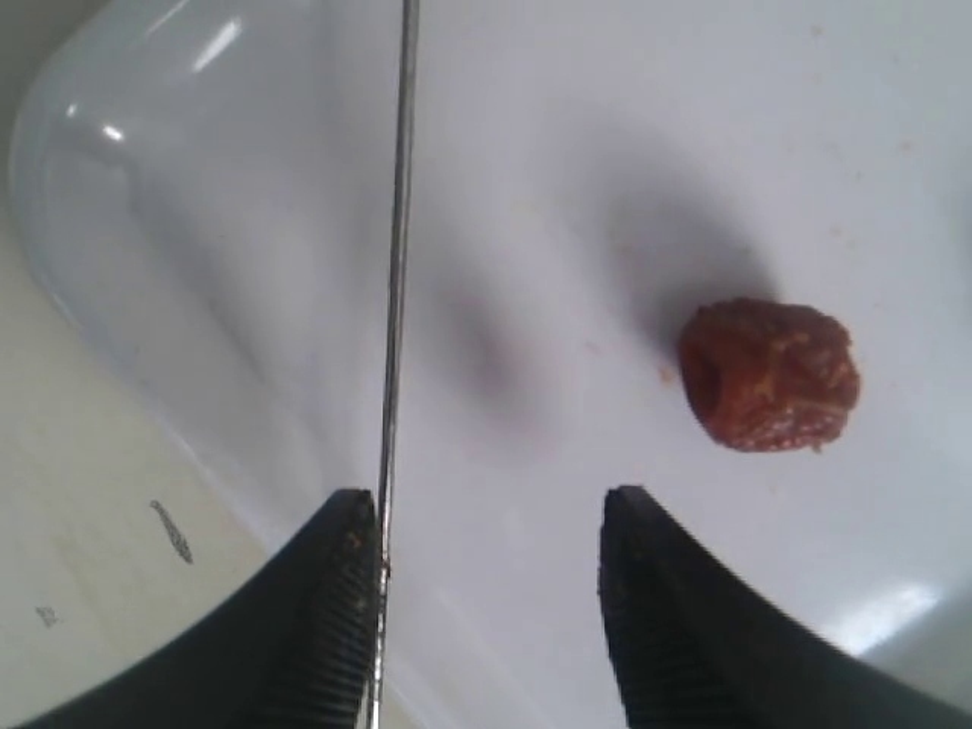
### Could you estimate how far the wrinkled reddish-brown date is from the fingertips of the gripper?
50mm

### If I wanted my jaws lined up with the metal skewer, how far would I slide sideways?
18mm to the left

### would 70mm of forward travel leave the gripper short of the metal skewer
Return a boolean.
False

